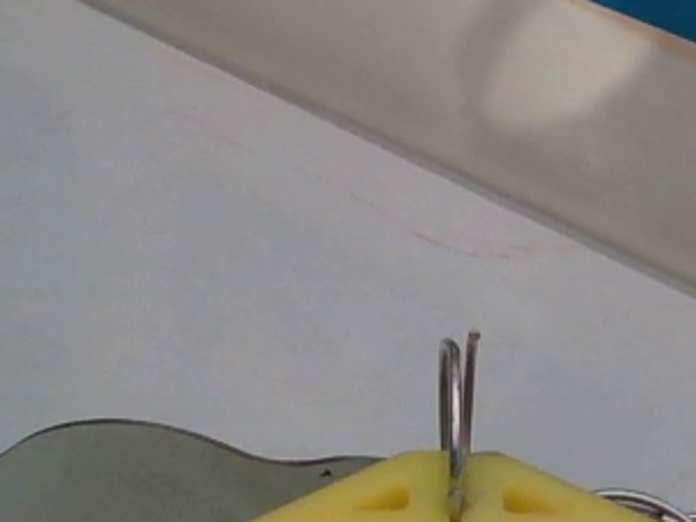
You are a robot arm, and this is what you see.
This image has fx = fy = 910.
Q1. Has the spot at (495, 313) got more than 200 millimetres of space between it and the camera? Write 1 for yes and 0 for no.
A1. 1

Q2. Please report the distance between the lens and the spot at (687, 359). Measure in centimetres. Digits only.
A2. 46

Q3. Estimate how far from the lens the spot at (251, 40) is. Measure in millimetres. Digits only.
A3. 651

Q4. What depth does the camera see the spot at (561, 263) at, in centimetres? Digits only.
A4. 51

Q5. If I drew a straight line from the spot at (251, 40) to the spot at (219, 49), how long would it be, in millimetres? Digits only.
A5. 33

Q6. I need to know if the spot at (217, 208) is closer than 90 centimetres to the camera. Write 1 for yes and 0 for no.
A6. 1

